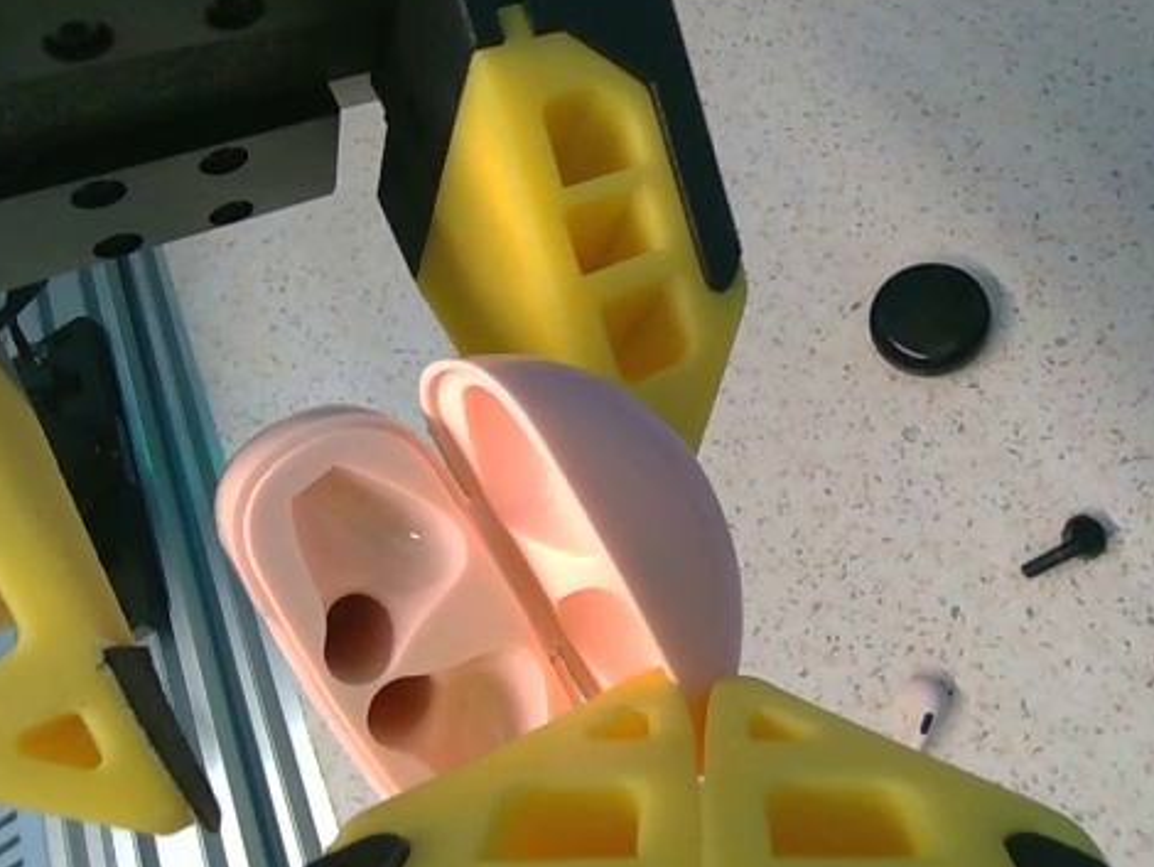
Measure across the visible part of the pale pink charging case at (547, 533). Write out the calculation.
Physical size ≈ 4.5 cm
Endpoints: (271, 625), (707, 481)
Apparent size = √((707 - 271)² + (625 - 481)²) = 459 px
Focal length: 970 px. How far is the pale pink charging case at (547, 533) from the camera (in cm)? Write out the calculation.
Distance from the camera = focal length × physical size / apparent size = 970 × 4.5 / 459 = 9.5 cm
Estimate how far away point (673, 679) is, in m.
0.087
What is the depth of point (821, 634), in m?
0.367
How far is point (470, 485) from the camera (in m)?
0.100
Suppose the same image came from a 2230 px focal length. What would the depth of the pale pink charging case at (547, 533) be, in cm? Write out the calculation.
Distance from the camera = focal length × physical size / apparent size = 2230 × 4.5 / 459 = 21.9 cm
